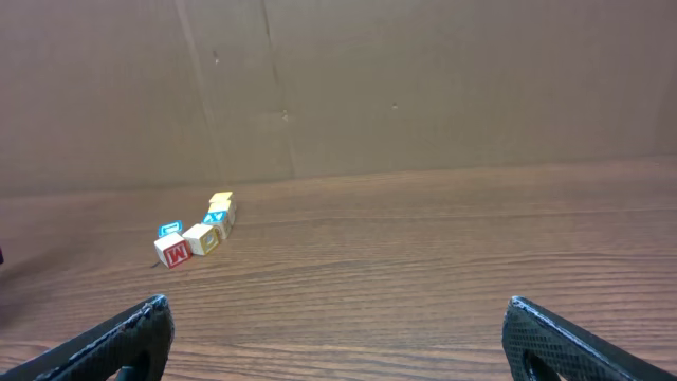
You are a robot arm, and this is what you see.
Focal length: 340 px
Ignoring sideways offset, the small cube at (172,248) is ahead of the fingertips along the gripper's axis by 293 mm.
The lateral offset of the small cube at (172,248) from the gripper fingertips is 210 mm to the left.
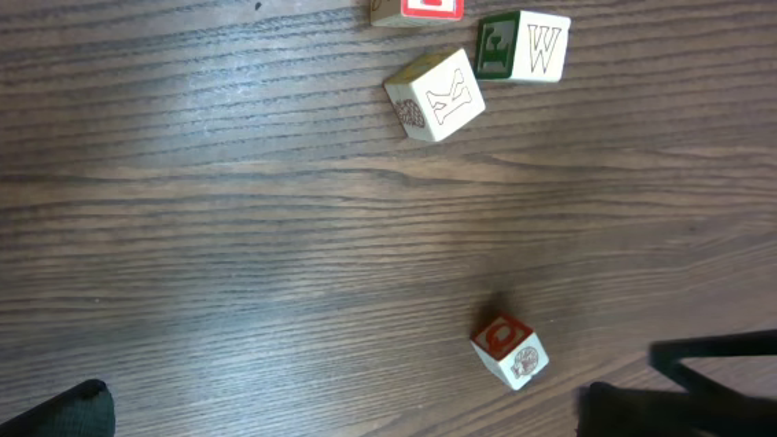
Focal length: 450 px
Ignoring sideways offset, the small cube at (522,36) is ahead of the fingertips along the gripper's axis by 152 mm.
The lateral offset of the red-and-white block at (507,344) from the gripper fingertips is 102 mm to the right.
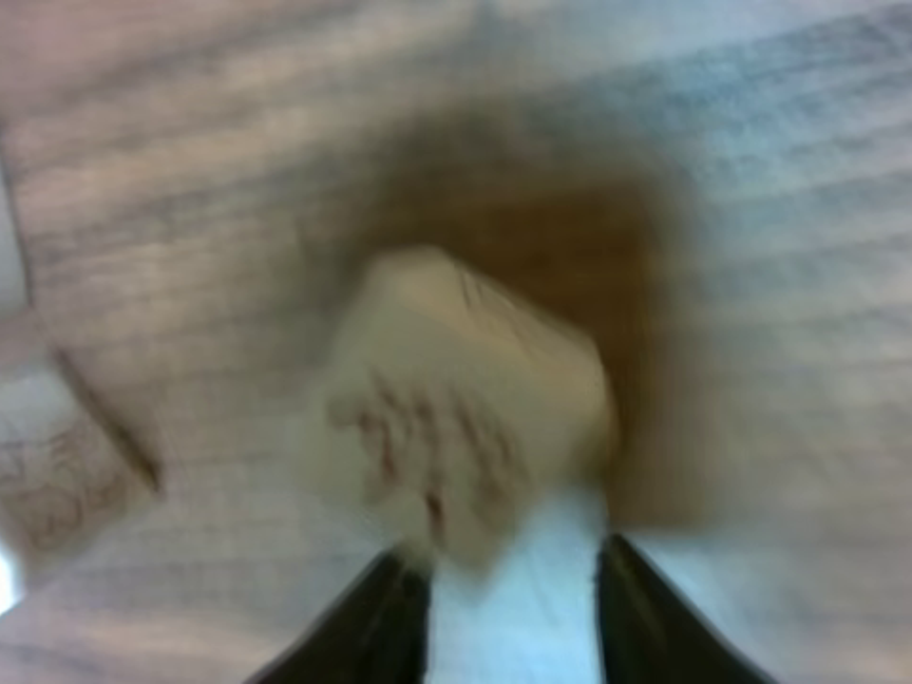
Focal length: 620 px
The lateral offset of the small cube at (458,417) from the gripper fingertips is 5 mm to the left.
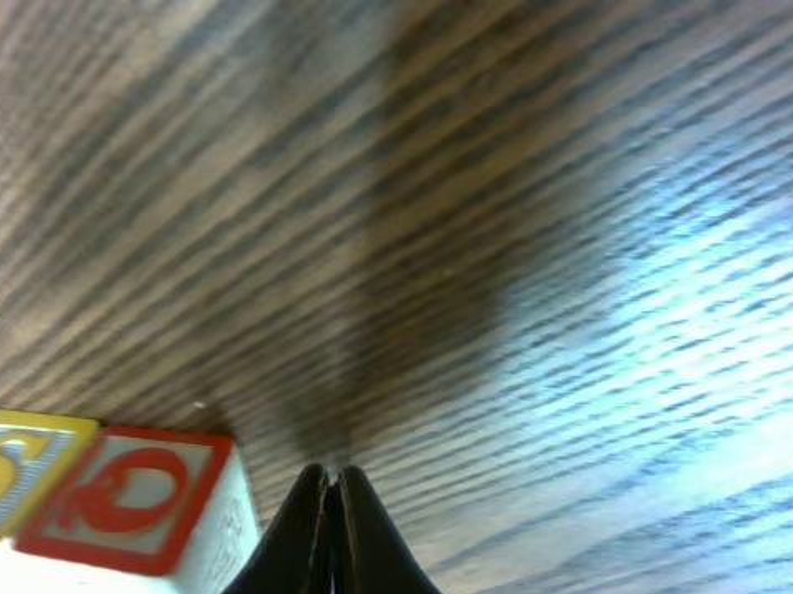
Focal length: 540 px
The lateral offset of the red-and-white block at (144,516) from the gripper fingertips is 31 mm to the left.
